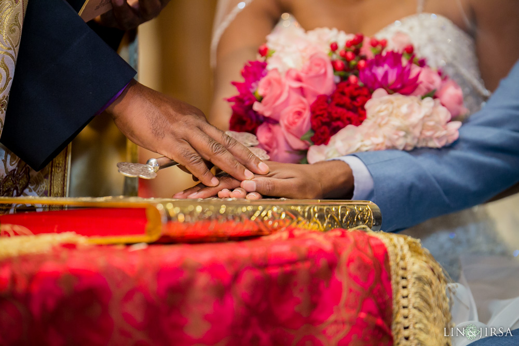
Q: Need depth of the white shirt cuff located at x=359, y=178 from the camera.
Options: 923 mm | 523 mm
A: 523 mm
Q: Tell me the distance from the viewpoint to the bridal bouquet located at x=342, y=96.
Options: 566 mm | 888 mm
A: 566 mm
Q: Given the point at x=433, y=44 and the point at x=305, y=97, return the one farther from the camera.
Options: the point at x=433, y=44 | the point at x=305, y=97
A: the point at x=433, y=44
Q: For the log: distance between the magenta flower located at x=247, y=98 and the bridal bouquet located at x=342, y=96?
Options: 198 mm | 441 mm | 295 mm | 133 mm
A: 133 mm
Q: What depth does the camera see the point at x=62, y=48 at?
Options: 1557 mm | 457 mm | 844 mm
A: 457 mm
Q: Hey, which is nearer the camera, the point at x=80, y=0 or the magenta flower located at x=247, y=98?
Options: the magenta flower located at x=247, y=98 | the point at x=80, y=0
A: the point at x=80, y=0
